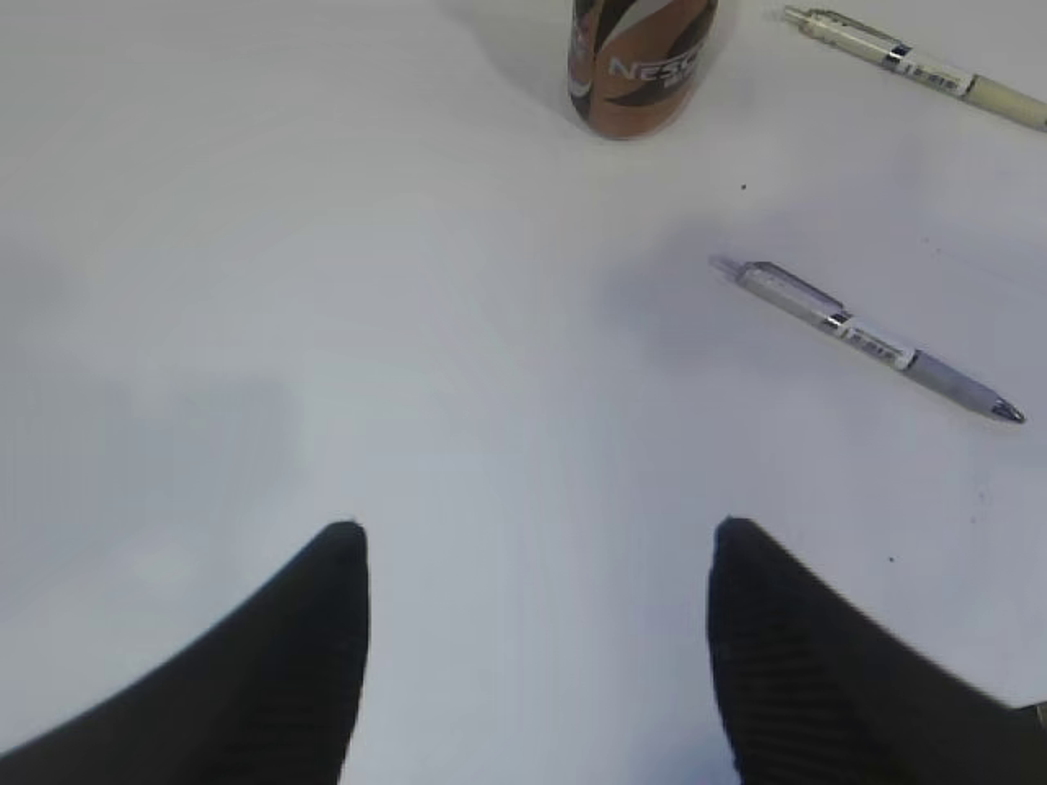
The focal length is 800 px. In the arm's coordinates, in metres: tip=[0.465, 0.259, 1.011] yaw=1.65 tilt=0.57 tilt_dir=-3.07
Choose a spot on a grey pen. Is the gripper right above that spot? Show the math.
Grey pen: at (867, 342)
Spot straight below the gripper: (529, 548)
Offset right in the picture ≈ 0.151 m
Offset up in the picture ≈ 0.091 m
Picture right, in the arm's axes = (cos(yaw), sin(yaw)) = (cos(1.65), sin(1.65)) = (-0.079, 0.997)
Picture up, in the arm's axes = (-sin(yaw), cos(yaw)) = (-0.997, -0.079)
Move = offset right * picture right + offset up * picture up = 0.151 * (-0.079, 0.997) + 0.091 * (-0.997, -0.079) = (-0.103, 0.143) m
Target = tip + move = (0.465, 0.259) + (-0.103, 0.143) = (0.362, 0.402) m
Length of the move = sqrt((-0.103)^2 + 0.143^2) = 0.176 m
Lined up (within 0.02 m)? 0.176 >= 0.02, so no
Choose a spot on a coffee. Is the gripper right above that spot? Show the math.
Coffee: at (642, 62)
Spot straight below the gripper: (529, 548)
Offset right in the picture ≈ 0.043 m
Offset up in the picture ≈ 0.189 m
Picture right, in the arm's axes = (cos(yaw), sin(yaw)) = (cos(1.65), sin(1.65)) = (-0.079, 0.997)
Picture up, in the arm's axes = (-sin(yaw), cos(yaw)) = (-0.997, -0.079)
Move = offset right * picture right + offset up * picture up = 0.043 * (-0.079, 0.997) + 0.189 * (-0.997, -0.079) = (-0.192, 0.028) m
Target = tip + move = (0.465, 0.259) + (-0.192, 0.028) = (0.273, 0.287) m
Length of the move = sqrt((-0.192)^2 + 0.028^2) = 0.194 m
Lined up (within 0.02 m)? 0.194 >= 0.02, so no
